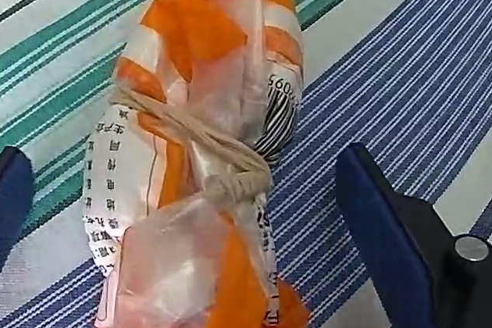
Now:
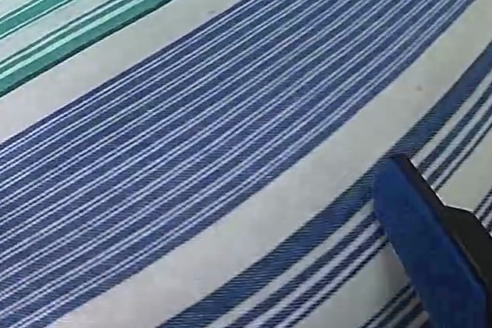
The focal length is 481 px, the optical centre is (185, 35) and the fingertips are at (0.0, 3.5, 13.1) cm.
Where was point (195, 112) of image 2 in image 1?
[410, 93]
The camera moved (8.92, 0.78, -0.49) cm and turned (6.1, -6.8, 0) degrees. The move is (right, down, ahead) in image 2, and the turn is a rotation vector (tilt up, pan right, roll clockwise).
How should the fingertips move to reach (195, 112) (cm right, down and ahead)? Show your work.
In image 1: (410, 93)
Lens distortion: too large to triangulate
Estimated depth ≈ 13.3 cm
Right of the camera = (x − centre x) × depth / focal length = (195 − 185) × 13.3 / 481 = 0.3 cm
Down from the camera = (y − centre y) × depth / focal length = (112 − 35) × 13.3 / 481 = 2.1 cm
From the fingertips = (right, down, depth) − fingertips = (0.3, 2.1, 13.3) − (0.0, 3.5, 13.1) = (0.3, -1.4, 0.2) cm
Would closing now pinch that exact spot? maybe
